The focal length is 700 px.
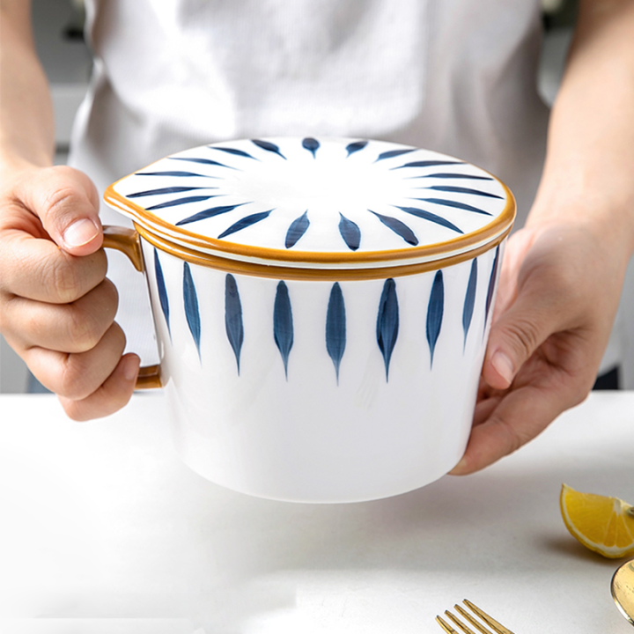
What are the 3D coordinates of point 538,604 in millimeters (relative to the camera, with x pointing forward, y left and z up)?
(419, -132, -171)

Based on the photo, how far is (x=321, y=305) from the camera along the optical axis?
0.34 metres

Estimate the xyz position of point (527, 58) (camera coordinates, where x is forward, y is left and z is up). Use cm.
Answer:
(74, -22, 27)

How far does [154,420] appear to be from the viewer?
61 centimetres

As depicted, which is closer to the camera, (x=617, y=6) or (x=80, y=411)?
(x=80, y=411)

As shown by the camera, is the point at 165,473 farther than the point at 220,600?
Yes

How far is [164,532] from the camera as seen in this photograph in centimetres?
48

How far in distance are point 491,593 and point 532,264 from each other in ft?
0.82

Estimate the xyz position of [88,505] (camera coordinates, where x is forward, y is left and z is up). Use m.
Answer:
(0.50, 0.16, -0.13)

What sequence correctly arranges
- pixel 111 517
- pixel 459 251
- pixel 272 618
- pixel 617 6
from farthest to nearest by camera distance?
pixel 617 6, pixel 111 517, pixel 272 618, pixel 459 251

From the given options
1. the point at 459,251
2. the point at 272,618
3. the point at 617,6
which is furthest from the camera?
the point at 617,6

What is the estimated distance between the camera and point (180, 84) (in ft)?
2.28

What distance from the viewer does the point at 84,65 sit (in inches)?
58.5

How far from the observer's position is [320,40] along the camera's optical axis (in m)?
0.66

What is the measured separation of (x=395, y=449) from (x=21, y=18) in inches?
24.2

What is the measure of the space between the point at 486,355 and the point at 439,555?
0.13 metres

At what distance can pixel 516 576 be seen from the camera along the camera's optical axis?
44 cm

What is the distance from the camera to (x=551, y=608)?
42 centimetres

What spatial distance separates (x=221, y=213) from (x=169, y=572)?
236 millimetres

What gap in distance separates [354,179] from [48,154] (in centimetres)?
38

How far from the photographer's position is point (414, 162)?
44 centimetres

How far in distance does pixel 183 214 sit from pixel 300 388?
0.11m

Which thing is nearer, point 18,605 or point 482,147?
point 18,605
